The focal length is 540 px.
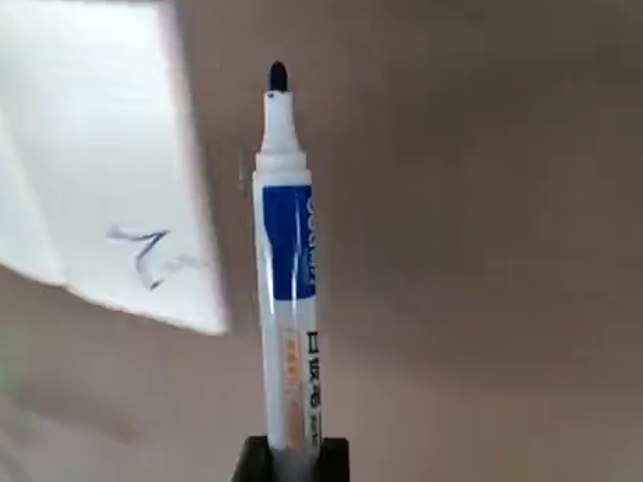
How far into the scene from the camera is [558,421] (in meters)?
0.284

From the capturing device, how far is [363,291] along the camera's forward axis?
29.7cm

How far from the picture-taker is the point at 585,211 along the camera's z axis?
8.67 inches

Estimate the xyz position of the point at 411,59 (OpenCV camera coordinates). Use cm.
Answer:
(3.6, -7.3, 22.0)

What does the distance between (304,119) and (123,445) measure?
0.452 metres

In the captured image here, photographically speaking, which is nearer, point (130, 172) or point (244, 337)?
point (130, 172)

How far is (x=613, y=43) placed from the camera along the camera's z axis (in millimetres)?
187

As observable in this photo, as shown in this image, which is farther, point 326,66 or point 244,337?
point 244,337

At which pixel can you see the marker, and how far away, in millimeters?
[288, 312], 127 millimeters

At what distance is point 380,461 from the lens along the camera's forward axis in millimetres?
375

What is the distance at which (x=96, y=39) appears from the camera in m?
0.275

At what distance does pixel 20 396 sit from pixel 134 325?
0.965ft

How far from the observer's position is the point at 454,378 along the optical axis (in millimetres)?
301

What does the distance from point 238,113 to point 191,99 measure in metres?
0.028

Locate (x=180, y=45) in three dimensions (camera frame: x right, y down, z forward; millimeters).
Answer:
(-68, -94, 265)

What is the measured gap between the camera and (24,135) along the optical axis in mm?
339

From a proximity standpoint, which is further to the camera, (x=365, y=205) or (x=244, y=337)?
(x=244, y=337)

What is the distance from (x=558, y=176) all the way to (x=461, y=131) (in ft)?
0.142
